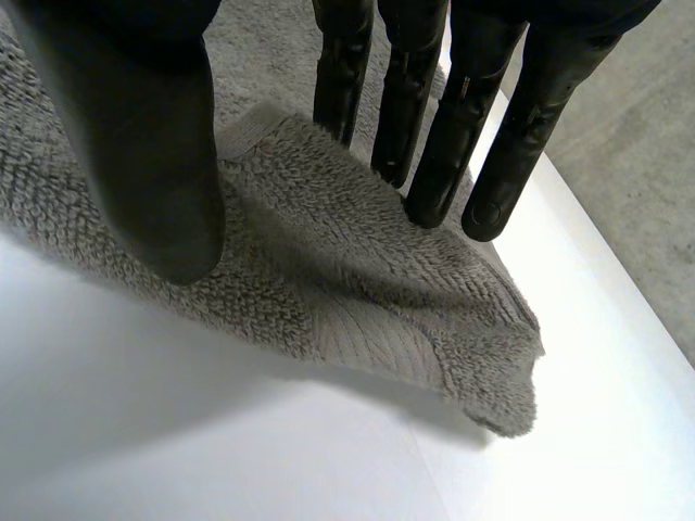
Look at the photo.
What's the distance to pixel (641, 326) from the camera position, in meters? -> ~0.494 meters.
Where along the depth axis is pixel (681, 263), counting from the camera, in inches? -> ~21.2 inches.
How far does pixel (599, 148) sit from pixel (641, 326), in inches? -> ~10.1 inches.
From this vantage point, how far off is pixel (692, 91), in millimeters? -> ~527 millimeters.
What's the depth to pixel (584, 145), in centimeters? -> ~61.2 centimeters.
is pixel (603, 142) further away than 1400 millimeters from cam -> No.
